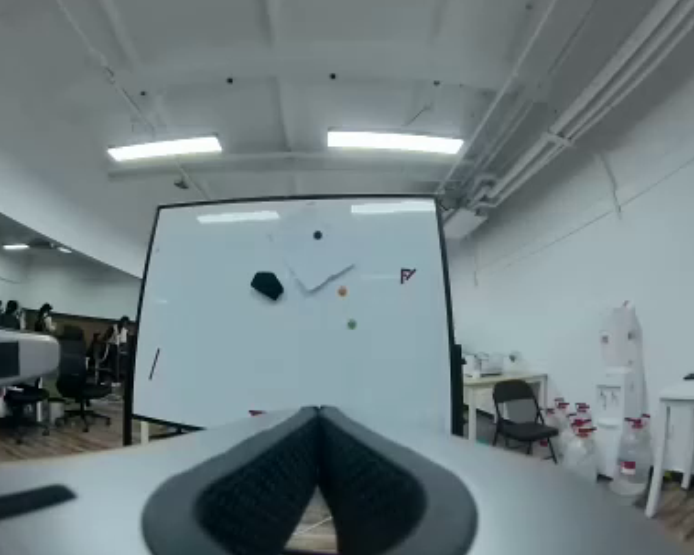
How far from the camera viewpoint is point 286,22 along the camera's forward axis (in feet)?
6.237

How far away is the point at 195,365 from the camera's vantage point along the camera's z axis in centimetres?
90.8

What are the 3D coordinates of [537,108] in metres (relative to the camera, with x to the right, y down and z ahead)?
(2.078, -1.770, 2.419)

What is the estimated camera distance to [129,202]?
363.8 cm

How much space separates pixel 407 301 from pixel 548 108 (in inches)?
116.84

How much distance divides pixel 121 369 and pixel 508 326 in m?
6.664

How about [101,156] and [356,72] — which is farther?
[101,156]

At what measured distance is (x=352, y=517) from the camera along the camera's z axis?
0.082 m

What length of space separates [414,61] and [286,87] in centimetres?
138.1

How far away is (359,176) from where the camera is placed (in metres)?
3.863

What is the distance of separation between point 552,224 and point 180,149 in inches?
159.18

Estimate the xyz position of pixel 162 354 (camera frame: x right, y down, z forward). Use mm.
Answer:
(-705, 303, 913)

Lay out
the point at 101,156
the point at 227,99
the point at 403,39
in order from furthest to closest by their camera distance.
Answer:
the point at 101,156
the point at 227,99
the point at 403,39

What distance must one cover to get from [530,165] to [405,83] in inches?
62.16

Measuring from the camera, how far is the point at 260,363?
0.917 metres

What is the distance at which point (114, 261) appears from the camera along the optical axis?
3.751m

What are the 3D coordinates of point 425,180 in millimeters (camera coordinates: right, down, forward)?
(1137, -1374, 3797)

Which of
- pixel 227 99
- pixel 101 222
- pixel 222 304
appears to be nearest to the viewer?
pixel 222 304

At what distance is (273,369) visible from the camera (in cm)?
91.3

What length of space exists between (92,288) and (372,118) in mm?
5661

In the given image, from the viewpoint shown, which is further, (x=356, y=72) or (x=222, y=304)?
(x=356, y=72)

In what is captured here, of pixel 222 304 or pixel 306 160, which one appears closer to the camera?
pixel 222 304

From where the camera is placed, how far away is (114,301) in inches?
160.48
